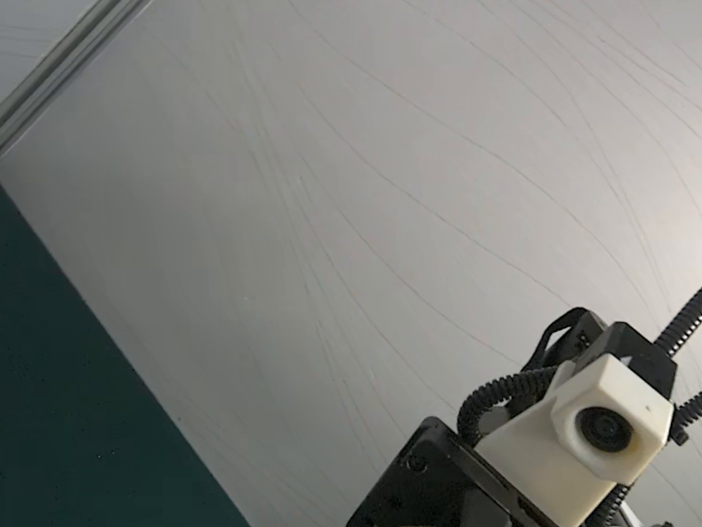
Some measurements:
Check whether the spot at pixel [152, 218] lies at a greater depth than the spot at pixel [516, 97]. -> yes
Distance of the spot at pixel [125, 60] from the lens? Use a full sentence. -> In this image, the depth of the spot at pixel [125, 60] is roughly 84.2 centimetres.
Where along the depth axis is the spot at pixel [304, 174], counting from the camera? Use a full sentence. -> The spot at pixel [304, 174] has a depth from the camera of 79.8 centimetres.
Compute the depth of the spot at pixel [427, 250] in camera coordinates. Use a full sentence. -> The spot at pixel [427, 250] is at a depth of 76.8 centimetres.
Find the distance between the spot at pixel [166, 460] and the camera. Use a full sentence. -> Looking through the camera, the spot at pixel [166, 460] is about 75.2 centimetres away.
